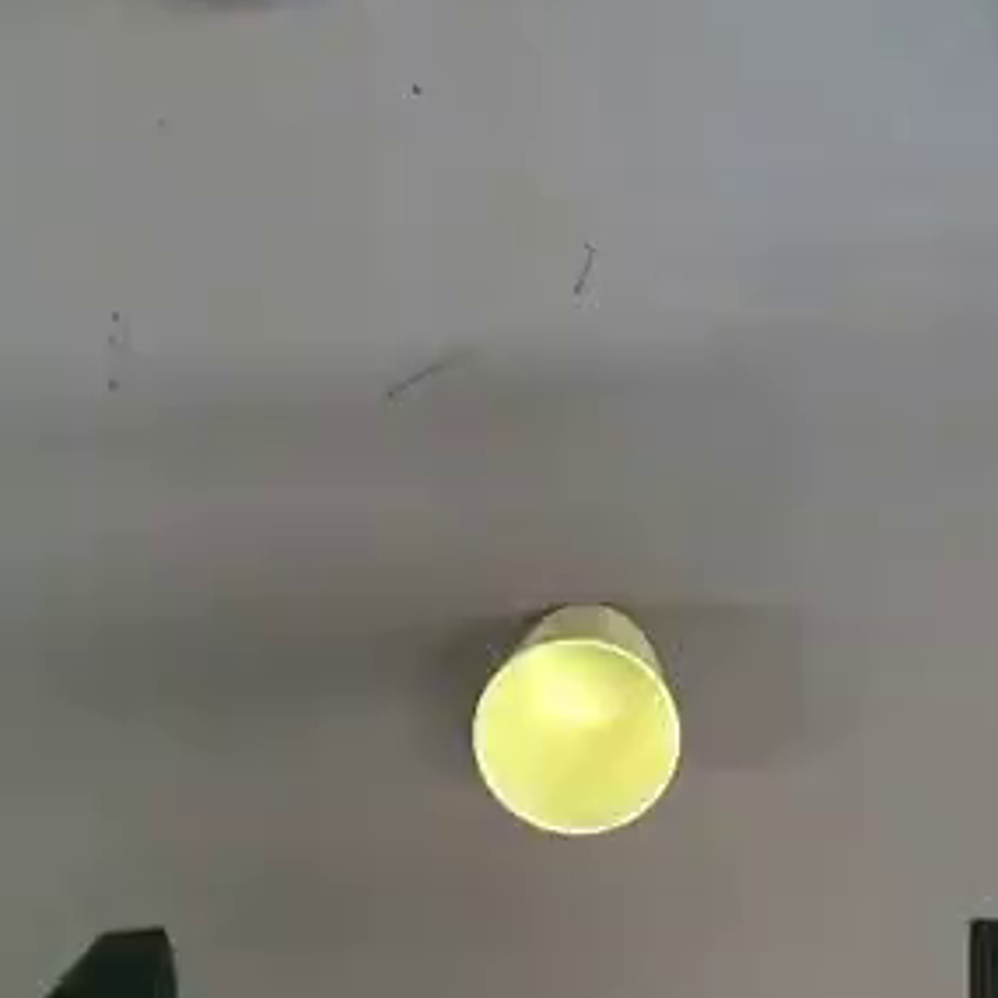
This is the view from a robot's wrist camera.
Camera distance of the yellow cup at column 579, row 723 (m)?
Around 0.517 meters.
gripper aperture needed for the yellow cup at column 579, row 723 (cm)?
Around 7.7 centimeters.
